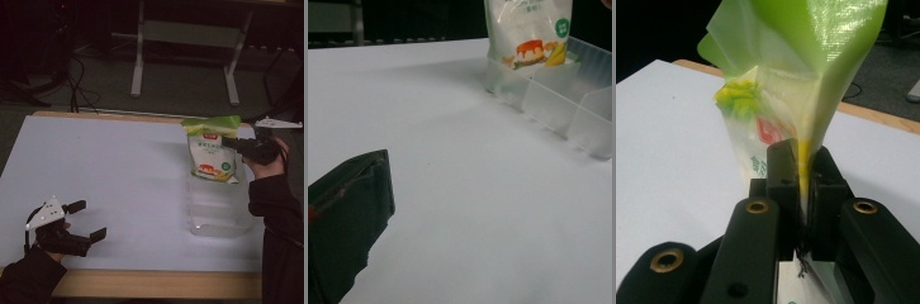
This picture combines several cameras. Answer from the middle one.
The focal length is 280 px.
### what's the real distance pixel [490, 95] to the bin @ [599, 100]
Use a full sentence.
Measured point to point, pixel [490, 95] and the bin @ [599, 100] are 6.0 inches apart.

### Pixel [490, 95] is how far from the camera? Tell me briefly.
The depth at pixel [490, 95] is 15.9 inches.

### the depth at the bin @ [599, 100]? Use a full sentence.
The distance from the camera to the bin @ [599, 100] comes out to 13.2 inches.

### How much distance lies between pixel [549, 151] and pixel [480, 233], point to point? Tell me briefly.
The straight-line distance between pixel [549, 151] and pixel [480, 233] is 5.8 inches.

